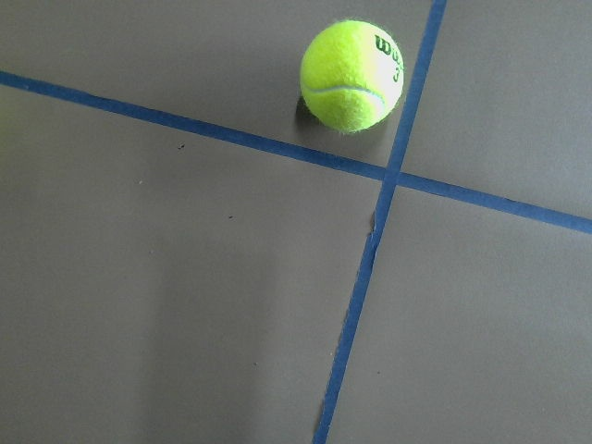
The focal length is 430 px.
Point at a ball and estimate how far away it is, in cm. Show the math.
Pixel: (352, 69)
Endpoints: (313, 114), (390, 37)
Apparent span = √((390 − 313)² + (114 − 37)²) = 109 px
True span ≈ 6.6 cm
Depth = focal length × true span / apparent span = 430 × 6.6 / 109 = 26.0 cm
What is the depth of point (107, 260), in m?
0.335
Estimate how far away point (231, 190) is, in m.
0.327
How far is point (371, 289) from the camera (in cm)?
32.5
